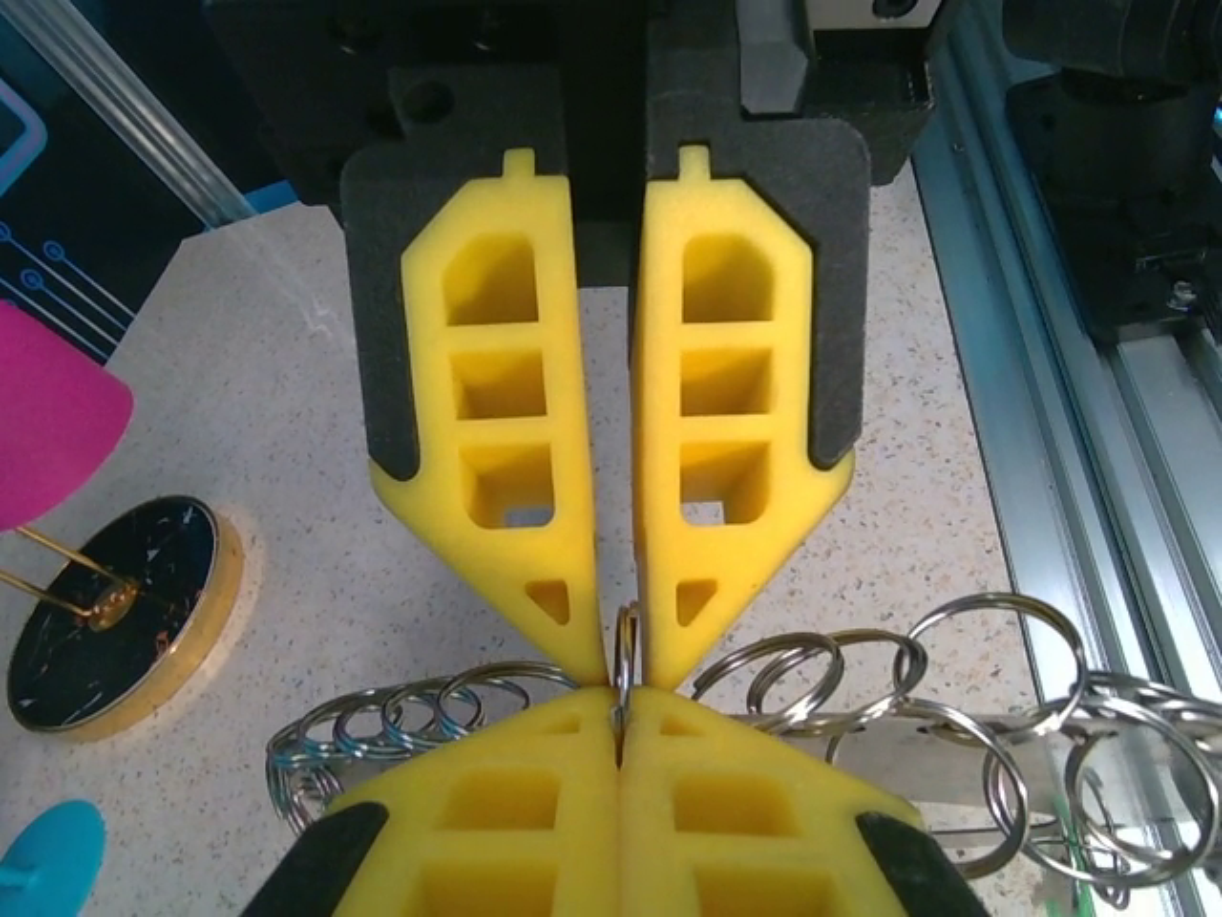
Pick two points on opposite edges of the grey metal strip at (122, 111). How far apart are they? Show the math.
Physical size: about 5.2 cm
Opposite edges: (108, 125), (146, 88)
Apparent size = sqrt((146 - 108)^2 + (125 - 88)^2) = 53 px
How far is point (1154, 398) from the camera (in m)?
0.308
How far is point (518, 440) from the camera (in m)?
0.087
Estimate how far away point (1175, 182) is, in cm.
33.9
